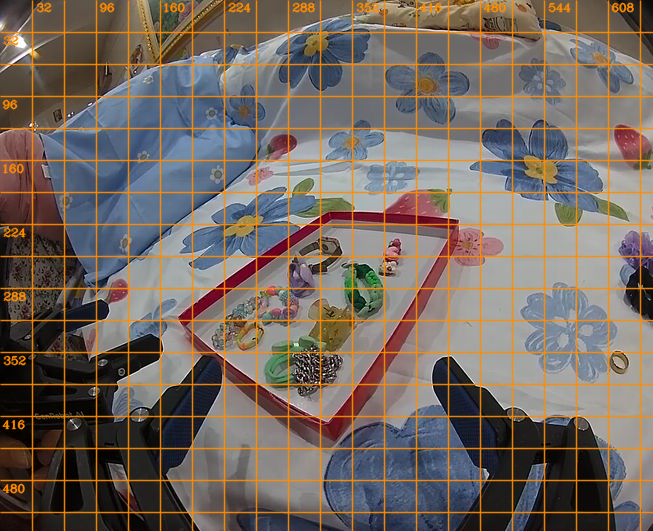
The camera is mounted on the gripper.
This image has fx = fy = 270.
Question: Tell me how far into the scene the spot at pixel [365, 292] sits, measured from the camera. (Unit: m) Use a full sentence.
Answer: The estimated depth of the spot at pixel [365, 292] from the camera is 0.275 m.

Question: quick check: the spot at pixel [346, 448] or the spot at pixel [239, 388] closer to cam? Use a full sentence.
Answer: From the camera's viewpoint, the closer of the spot at pixel [346, 448] and the spot at pixel [239, 388] is the spot at pixel [346, 448].

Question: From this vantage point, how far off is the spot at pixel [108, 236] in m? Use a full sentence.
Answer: The distance from the camera to the spot at pixel [108, 236] is 0.546 m.

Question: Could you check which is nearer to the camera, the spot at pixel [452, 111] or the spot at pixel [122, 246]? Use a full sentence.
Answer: Of the two, the spot at pixel [452, 111] and the spot at pixel [122, 246], the one nearest the camera is the spot at pixel [452, 111].

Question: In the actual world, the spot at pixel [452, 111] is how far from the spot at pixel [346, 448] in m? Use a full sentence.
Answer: The estimated distance from the spot at pixel [346, 448] to the spot at pixel [452, 111] is 0.608 m.

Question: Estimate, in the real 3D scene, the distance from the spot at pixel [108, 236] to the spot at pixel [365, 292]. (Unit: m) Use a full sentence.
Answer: The straight-line distance between the spot at pixel [108, 236] and the spot at pixel [365, 292] is 0.688 m.

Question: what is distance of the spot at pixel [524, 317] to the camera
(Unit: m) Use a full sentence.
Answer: The distance from the camera to the spot at pixel [524, 317] comes out to 0.195 m.

